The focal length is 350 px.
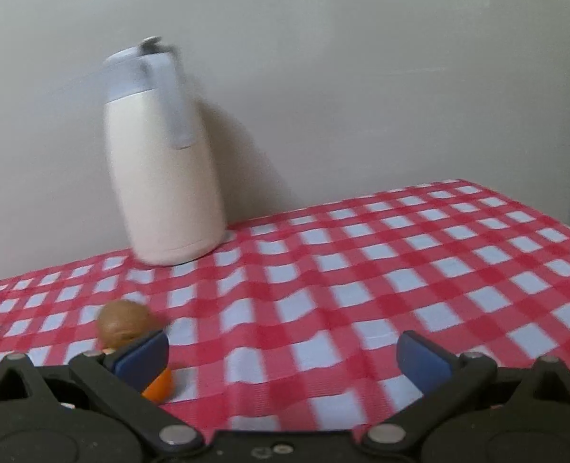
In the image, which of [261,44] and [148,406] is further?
[261,44]

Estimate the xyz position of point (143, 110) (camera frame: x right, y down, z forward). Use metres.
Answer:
(-0.149, -0.130, 0.339)

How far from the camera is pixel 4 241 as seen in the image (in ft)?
1.525

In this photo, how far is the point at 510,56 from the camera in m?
0.536

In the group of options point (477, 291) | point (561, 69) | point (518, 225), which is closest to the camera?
point (477, 291)

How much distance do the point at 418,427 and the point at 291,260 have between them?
32.1 cm

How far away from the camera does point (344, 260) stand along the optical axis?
0.363m

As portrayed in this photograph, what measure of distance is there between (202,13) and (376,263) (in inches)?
16.16

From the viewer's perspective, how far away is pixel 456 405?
6.2 centimetres

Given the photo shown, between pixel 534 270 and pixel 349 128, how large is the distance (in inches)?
13.61

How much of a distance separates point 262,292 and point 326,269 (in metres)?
0.070

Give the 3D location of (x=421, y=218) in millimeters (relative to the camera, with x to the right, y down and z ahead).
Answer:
(177, -19, 437)

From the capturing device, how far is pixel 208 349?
264 mm

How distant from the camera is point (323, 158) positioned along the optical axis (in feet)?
1.765

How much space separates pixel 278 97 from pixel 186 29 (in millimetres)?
170

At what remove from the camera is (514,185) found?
0.636 m

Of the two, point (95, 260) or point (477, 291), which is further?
point (95, 260)

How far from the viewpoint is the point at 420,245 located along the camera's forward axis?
372mm

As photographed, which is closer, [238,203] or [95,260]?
[95,260]

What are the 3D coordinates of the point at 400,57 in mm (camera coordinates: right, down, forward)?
(186, -284, 504)

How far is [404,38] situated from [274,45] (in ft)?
0.706

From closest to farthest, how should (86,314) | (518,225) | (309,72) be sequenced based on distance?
(86,314) < (518,225) < (309,72)

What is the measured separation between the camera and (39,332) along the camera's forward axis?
12.04 inches
